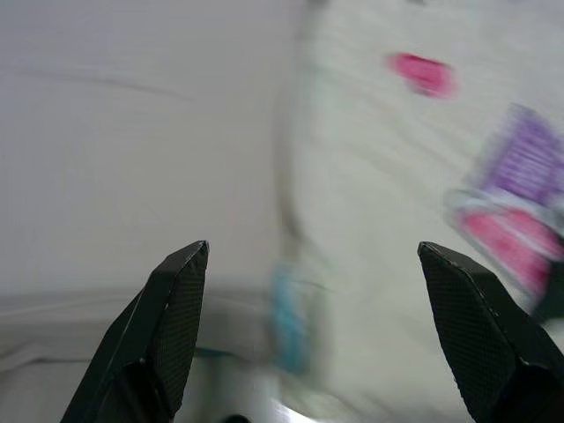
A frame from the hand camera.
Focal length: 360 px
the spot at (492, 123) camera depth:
340 mm
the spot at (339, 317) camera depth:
243 mm
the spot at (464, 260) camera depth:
93 mm
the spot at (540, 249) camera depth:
287 mm
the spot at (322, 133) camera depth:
303 mm
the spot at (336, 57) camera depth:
356 mm
